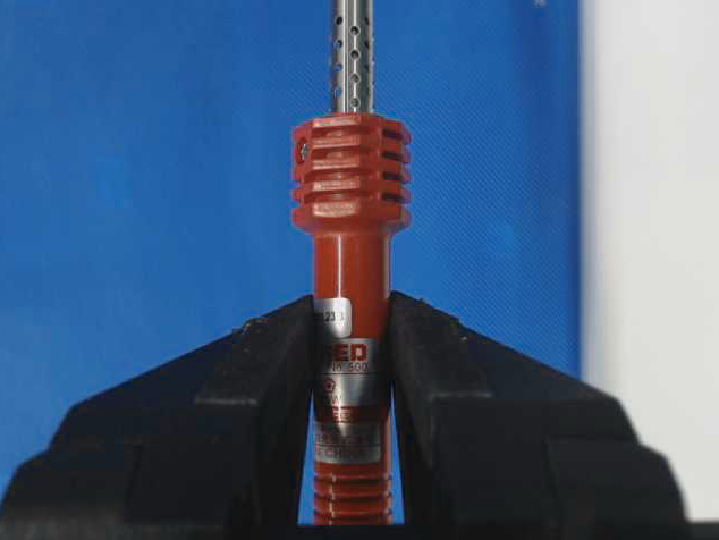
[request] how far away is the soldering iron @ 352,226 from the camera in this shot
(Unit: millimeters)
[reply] 150 millimeters.
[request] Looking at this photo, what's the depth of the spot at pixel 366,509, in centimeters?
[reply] Around 14.8 centimeters.
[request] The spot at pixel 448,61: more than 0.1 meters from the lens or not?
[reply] Yes.
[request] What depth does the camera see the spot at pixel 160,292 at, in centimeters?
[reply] It's roughly 26.3 centimeters from the lens.
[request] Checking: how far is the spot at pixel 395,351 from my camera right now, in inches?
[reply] Somewhere near 5.9 inches.
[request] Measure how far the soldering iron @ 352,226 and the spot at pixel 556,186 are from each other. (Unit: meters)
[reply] The distance is about 0.130 meters.
